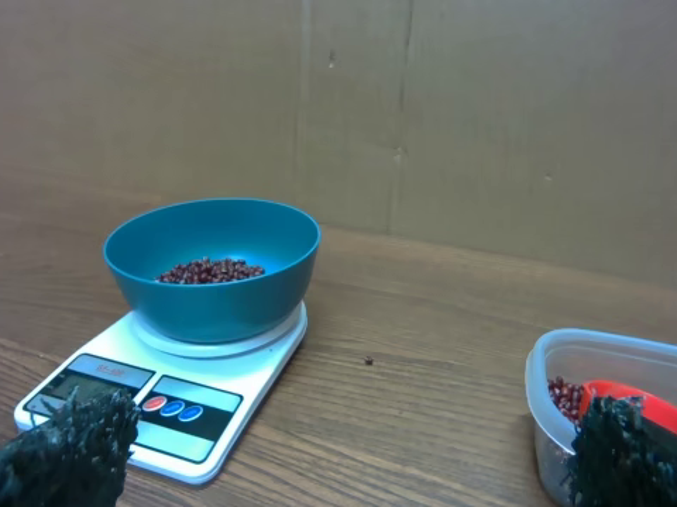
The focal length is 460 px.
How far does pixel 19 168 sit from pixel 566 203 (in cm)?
92.0

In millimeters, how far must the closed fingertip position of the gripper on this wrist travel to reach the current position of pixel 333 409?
265

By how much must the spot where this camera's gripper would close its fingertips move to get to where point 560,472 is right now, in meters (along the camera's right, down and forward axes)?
(0.125, 0.093, 0.164)

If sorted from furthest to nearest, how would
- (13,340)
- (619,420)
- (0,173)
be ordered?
(0,173) > (13,340) > (619,420)

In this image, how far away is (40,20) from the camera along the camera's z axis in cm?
71.7

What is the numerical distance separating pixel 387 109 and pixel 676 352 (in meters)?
0.42

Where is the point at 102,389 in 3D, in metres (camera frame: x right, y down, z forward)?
(-0.169, 0.098, 0.336)

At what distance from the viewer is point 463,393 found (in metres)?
0.36

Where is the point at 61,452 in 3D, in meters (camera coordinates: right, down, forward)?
(-0.043, 0.031, 0.073)

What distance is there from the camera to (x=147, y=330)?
0.36 meters

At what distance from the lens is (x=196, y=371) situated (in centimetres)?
34.6

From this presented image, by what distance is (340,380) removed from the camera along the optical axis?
374 mm

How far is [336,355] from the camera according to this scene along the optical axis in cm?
40.3

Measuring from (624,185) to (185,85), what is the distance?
60.3 cm

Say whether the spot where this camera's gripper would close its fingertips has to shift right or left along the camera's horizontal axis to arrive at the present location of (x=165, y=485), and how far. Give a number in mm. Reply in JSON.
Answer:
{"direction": "left", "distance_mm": 110}

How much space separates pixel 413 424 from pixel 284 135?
0.45 metres

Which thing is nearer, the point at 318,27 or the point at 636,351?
the point at 636,351

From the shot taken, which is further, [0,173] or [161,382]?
[0,173]

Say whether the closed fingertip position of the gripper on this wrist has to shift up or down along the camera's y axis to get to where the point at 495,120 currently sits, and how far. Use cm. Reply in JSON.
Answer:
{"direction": "up", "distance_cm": 19.6}

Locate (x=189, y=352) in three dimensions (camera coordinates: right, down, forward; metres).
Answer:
(-0.111, 0.074, 0.347)

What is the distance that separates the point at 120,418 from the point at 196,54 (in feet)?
2.16

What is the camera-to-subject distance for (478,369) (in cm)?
39.1

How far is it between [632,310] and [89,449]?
548 mm

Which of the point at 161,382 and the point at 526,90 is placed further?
the point at 526,90

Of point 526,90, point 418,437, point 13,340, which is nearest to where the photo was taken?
point 418,437

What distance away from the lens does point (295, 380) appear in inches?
14.66

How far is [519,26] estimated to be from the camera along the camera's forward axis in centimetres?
50.1
